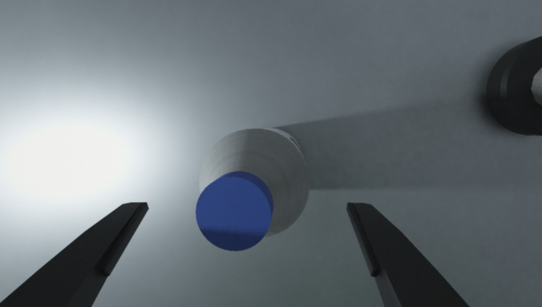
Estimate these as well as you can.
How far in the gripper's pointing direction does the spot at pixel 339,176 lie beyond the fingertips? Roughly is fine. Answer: ~13 centimeters
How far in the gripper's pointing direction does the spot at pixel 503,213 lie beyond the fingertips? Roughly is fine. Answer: ~10 centimeters
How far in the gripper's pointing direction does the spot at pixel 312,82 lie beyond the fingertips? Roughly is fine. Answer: ~17 centimeters
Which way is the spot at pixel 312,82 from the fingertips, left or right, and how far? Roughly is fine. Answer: right by 5 centimeters
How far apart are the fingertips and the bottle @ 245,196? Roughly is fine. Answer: ~2 centimeters
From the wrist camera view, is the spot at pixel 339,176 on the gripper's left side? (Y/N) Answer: N
